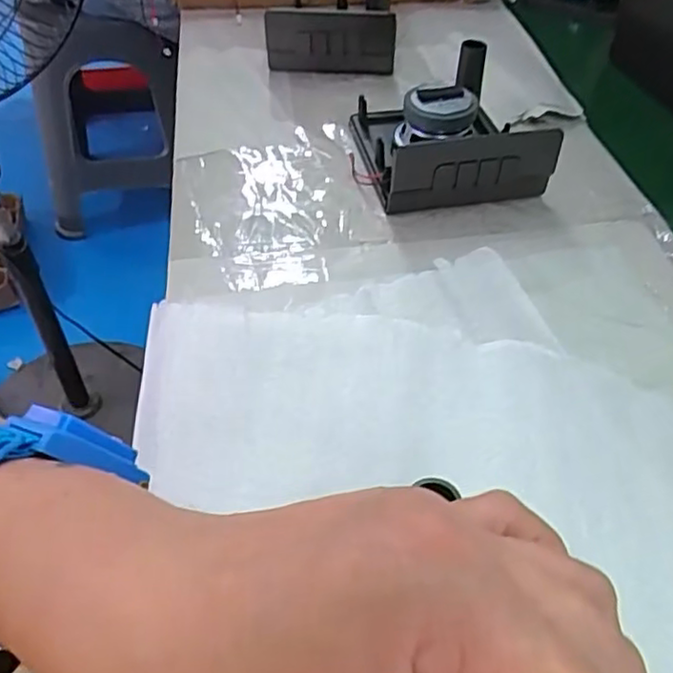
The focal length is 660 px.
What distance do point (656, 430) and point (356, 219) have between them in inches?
9.62

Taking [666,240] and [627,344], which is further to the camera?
[666,240]

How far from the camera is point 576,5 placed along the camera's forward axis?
84.0cm

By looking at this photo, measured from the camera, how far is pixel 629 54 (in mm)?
657

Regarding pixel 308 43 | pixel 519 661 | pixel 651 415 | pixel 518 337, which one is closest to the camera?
pixel 519 661

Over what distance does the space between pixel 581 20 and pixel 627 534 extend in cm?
74.0

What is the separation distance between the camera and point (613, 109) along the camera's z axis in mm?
694

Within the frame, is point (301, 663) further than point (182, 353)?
No

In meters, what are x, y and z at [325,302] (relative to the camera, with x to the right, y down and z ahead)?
(-0.007, -0.020, 0.394)

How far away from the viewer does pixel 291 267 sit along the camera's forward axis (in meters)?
0.431

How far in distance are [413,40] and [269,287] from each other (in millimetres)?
441

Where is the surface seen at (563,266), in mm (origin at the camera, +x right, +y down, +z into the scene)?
(150, -46, 438)

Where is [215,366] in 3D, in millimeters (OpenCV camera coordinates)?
(-65, 16, 360)

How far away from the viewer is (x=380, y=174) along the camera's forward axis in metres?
0.483

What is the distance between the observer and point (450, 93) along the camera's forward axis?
514mm

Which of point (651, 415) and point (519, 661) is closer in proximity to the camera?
point (519, 661)

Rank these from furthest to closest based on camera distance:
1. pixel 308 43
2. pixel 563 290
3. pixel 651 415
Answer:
1. pixel 308 43
2. pixel 563 290
3. pixel 651 415

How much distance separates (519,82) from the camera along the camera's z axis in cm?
63.1

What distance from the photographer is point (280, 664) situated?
0.118 metres

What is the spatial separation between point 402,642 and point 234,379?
25.1 cm

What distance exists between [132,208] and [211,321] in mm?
1231

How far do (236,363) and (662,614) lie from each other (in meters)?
0.231

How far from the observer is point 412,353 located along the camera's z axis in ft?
1.206
